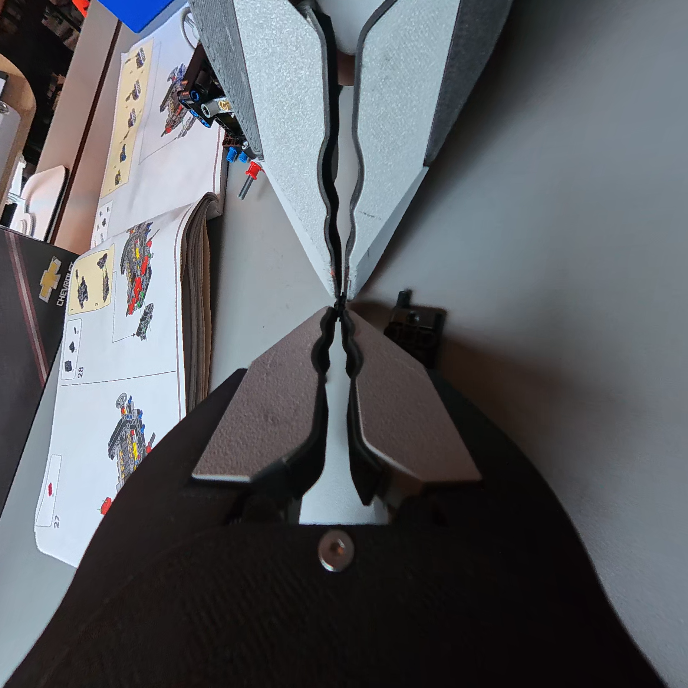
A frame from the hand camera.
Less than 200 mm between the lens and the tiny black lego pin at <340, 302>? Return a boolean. true
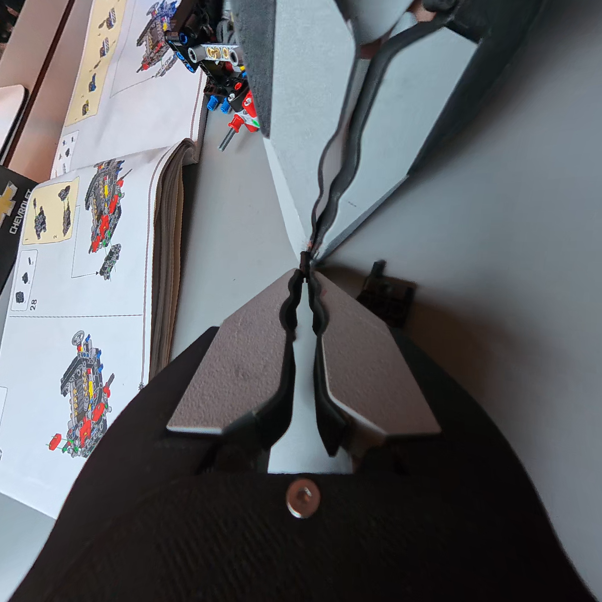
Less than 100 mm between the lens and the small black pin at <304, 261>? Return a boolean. false
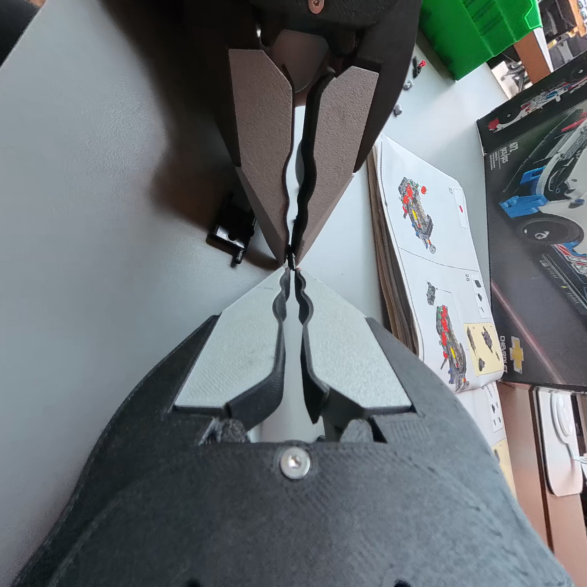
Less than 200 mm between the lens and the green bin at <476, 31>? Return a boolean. false
